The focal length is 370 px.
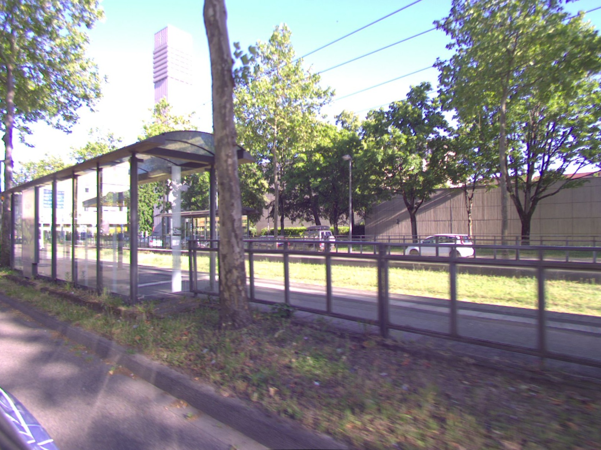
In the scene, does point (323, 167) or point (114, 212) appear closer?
point (114, 212)

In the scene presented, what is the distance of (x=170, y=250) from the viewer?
622cm

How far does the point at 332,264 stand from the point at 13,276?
10278mm

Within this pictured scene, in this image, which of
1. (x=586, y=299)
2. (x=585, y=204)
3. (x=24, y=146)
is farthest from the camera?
(x=585, y=204)

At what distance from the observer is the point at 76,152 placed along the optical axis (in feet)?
124

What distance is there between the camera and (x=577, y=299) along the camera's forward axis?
6996mm

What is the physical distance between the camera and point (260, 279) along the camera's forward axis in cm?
1121

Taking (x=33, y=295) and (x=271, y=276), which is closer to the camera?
(x=33, y=295)

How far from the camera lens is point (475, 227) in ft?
118

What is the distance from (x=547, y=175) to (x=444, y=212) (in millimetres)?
11377

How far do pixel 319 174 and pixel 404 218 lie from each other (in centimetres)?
1241

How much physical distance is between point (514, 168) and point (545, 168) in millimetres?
1704

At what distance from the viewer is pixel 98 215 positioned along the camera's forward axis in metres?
6.74

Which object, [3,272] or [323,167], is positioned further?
[323,167]

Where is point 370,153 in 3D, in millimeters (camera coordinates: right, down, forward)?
(5285, -5213, 28048)

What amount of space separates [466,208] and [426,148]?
28.8 feet

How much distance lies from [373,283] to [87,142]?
35.6m

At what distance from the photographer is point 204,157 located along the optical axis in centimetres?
669

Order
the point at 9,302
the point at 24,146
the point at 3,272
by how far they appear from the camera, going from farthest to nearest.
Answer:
the point at 24,146, the point at 3,272, the point at 9,302

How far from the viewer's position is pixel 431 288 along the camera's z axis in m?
8.89

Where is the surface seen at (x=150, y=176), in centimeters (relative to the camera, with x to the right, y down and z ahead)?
(-332, -104, 842)

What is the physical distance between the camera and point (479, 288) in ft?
29.0

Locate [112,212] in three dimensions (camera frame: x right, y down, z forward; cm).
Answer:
(-310, -21, 629)
